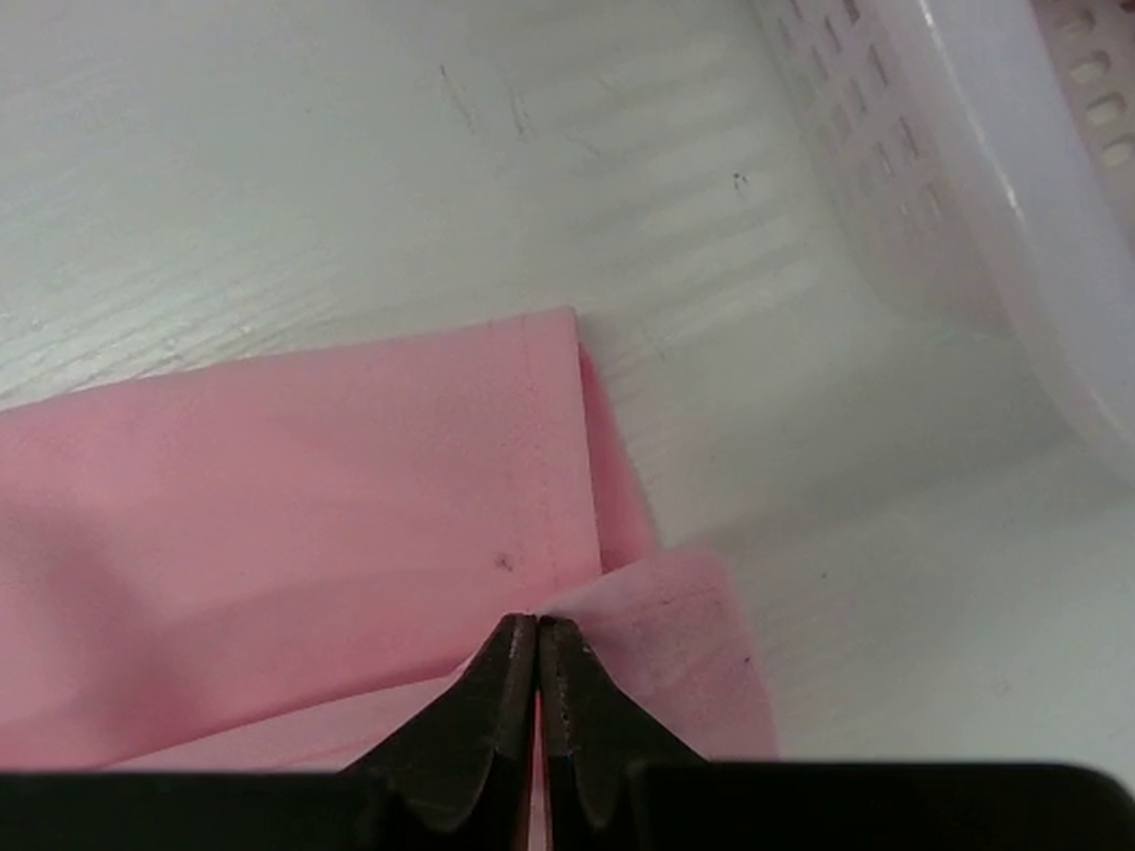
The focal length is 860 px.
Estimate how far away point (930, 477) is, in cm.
19.0
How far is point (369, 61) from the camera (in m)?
0.174
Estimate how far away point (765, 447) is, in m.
0.186
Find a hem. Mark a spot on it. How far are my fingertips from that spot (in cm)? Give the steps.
Where the fingertips would meet: pixel (536, 635), depth ≈ 14.9 cm
Hem: pixel (566, 466), depth ≈ 17.8 cm
Forward = object depth - fingertip depth = 17.8 - 14.9 = 2.9 cm
Right of the fingertips ≈ 0.6 cm
Down from the fingertips ≈ -3.1 cm
Total distance = √(forward² + right² + down²) = √(2.9² + 0.6² + (-3.1)²) = 4.3 cm
